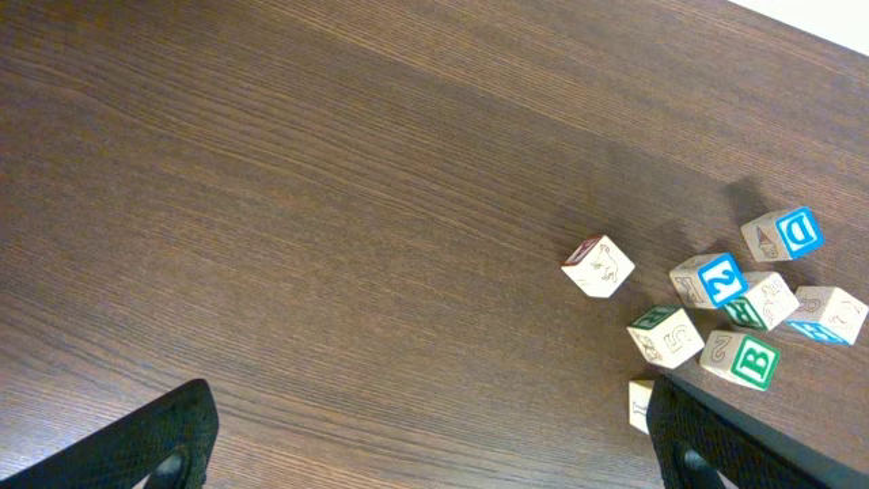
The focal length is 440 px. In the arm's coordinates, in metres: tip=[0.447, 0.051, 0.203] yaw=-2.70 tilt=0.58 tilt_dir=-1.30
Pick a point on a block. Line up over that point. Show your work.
Block: at (599, 266)
Where the gripper would land: (399, 330)
Error right in the picture ≈ 0.131 m
Error up in the picture ≈ 0.043 m
Picture right, in the arm's axes = (cos(yaw), sin(yaw)) = (cos(-2.70), sin(-2.70)) = (-0.904, -0.427)
Picture up, in the arm's axes = (-sin(yaw), cos(yaw)) = (0.427, -0.904)
Move = error right × picture right + error up × picture up = 0.131 × (-0.904, -0.427) + 0.043 × (0.427, -0.904) = (-0.100, -0.095) m
New position = tip + move = (0.447, 0.051) + (-0.100, -0.095) = (0.347, -0.044) m
Distance to move = √((-0.100)² + (-0.095)²) = 0.138 m
Lined up to begin with (within 0.02 m)? 0.138 ≥ 0.02, so no
